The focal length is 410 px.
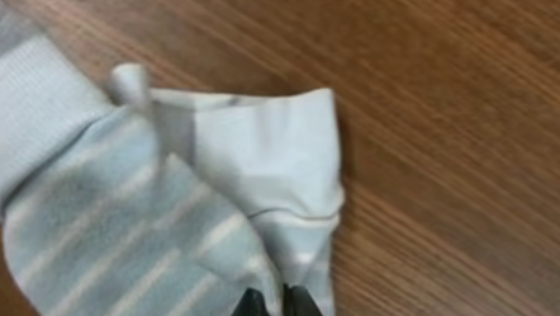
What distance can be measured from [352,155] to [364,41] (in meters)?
0.035

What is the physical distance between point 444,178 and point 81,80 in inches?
4.36

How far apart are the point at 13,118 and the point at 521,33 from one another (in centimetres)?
15.4

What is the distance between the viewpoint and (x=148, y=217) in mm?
114

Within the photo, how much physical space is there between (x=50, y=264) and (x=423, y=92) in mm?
119

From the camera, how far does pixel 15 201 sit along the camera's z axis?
11.2cm

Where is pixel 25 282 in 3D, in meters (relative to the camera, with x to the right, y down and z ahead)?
(-0.069, 0.034, 0.112)

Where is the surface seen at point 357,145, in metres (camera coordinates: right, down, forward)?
(0.024, -0.004, 0.125)

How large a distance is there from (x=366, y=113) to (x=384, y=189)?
0.024 m

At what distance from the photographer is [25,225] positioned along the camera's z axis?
0.111 m

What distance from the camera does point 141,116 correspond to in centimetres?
11.6

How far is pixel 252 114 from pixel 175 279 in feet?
0.167

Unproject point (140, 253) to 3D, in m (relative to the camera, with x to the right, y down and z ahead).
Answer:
(-0.038, 0.026, 0.113)

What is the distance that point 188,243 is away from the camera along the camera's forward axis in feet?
0.377

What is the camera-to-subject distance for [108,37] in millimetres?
122

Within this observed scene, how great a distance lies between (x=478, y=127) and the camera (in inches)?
5.02

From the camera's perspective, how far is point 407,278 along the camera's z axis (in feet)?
0.409

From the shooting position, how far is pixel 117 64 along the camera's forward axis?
12.1 centimetres
